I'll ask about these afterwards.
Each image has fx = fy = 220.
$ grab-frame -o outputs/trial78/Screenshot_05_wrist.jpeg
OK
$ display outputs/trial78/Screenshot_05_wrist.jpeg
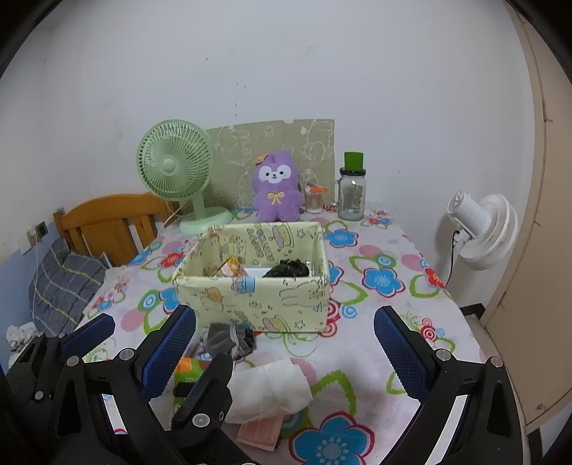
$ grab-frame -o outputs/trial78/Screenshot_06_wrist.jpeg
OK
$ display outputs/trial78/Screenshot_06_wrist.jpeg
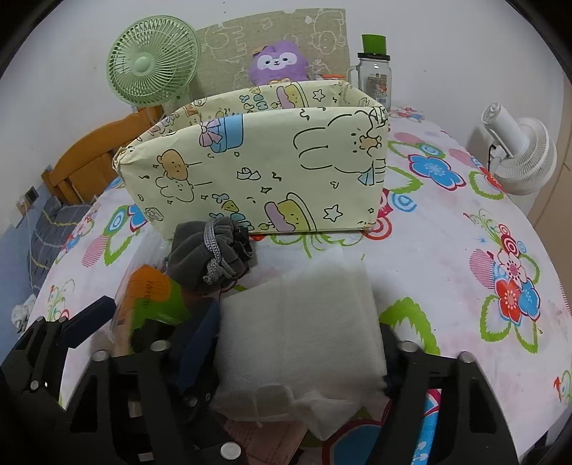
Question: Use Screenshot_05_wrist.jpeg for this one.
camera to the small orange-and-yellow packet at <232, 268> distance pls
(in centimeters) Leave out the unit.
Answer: 34.4

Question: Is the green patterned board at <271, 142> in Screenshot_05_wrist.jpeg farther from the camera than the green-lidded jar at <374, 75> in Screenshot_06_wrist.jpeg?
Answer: Yep.

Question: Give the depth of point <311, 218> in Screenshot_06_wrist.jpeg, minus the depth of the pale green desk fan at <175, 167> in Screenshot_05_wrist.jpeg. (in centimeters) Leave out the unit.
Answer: -29.9

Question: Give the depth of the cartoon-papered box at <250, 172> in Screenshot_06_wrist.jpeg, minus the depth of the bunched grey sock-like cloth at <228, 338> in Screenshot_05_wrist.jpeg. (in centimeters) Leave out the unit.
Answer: -11.5

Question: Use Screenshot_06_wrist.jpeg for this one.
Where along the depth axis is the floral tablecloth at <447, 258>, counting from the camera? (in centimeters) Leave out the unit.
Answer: 13.8

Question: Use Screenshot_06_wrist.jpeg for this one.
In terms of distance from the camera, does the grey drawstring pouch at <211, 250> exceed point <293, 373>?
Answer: Yep.

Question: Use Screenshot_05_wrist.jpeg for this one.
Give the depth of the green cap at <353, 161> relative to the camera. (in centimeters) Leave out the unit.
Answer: 51.6

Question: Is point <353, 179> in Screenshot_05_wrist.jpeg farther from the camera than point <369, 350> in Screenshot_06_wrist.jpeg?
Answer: Yep.

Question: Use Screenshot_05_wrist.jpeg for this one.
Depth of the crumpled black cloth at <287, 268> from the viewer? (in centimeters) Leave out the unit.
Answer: 34.3

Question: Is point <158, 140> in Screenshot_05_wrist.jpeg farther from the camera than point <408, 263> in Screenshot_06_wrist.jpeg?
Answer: Yep.

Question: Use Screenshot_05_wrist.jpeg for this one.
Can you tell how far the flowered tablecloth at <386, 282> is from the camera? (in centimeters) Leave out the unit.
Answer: 35.8

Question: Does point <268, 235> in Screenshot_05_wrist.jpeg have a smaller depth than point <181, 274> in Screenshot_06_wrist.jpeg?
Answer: Nope.

